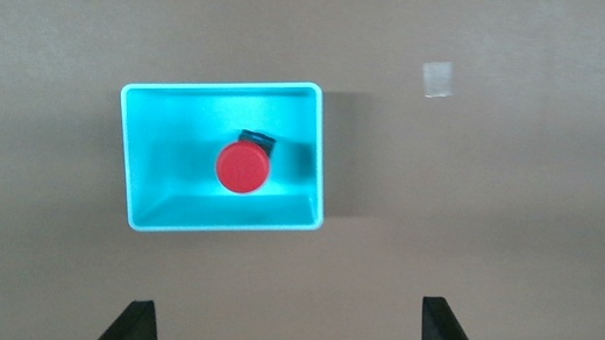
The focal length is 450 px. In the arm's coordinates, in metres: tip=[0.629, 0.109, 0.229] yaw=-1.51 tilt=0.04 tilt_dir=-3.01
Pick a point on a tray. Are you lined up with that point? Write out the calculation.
Tray: pixel (135, 156)
Going straight down, the gripper lands at: (308, 176)
Gap right in the image ≈ -0.126 m
Gap up in the image ≈ 0.030 m
Image right, in the arm's axes = (cos(yaw), sin(yaw)) = (cos(-1.51), sin(-1.51)) = (0.061, -0.998)
Image up, in the arm's axes = (-sin(yaw), cos(yaw)) = (0.998, 0.061)
Move = gap right · image right + gap up · image up = -0.126 · (0.061, -0.998) + 0.030 · (0.998, 0.061) = (0.022, 0.128) m
Target = tip + move = (0.629, 0.109) + (0.022, 0.128) = (0.651, 0.237) m
Length of the move = √(0.022² + 0.128²) = 0.130 m
Lined up (within 0.02 m)? 0.130 ≥ 0.02, so no
